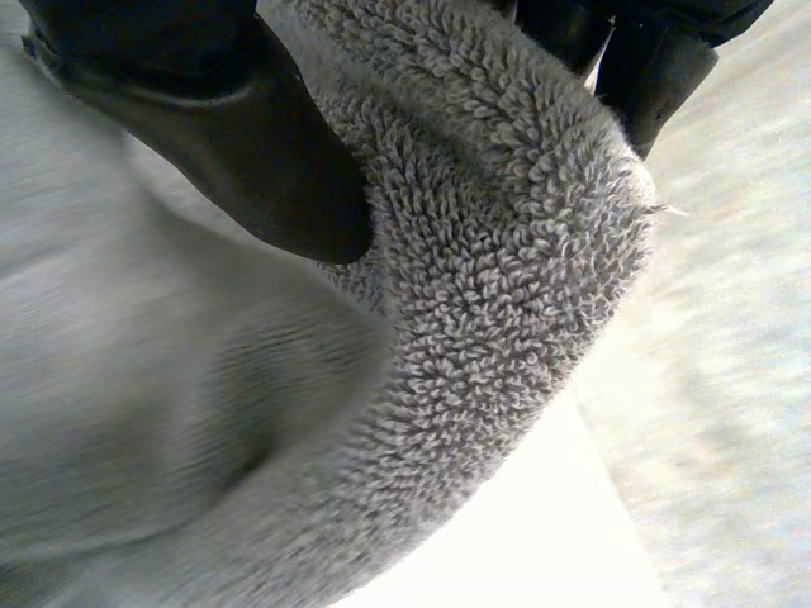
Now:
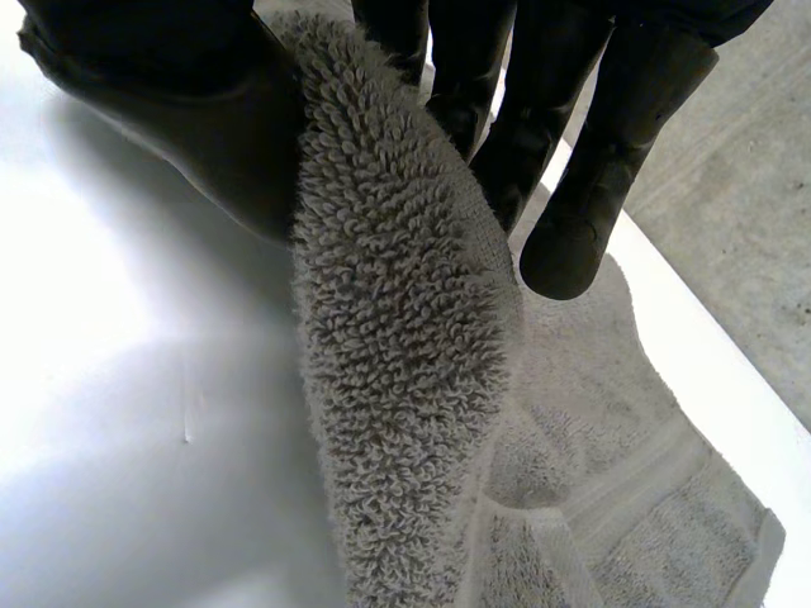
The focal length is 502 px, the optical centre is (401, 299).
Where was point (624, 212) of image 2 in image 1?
hidden
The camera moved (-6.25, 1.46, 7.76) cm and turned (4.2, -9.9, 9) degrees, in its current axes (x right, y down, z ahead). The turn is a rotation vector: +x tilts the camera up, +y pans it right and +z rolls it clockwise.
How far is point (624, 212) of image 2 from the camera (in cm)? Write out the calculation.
Same point in image 1: hidden, so can't triangulate
Depth ~ 66.3 cm
